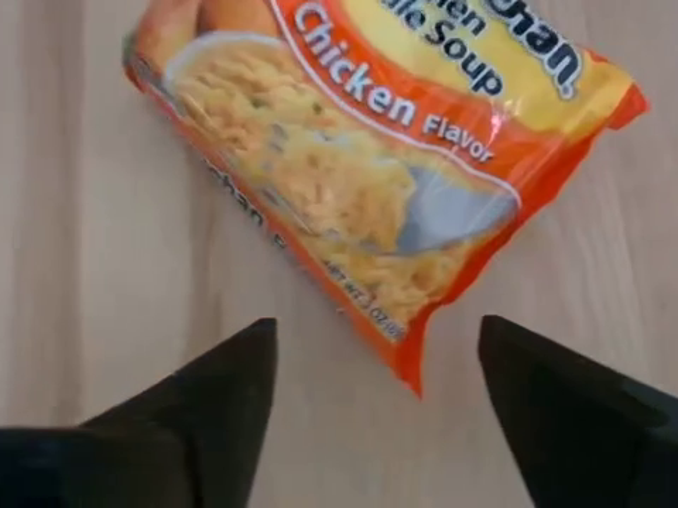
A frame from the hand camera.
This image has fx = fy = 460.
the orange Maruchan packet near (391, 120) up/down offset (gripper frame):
up 1.8 in
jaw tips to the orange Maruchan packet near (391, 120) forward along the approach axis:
1.5 in
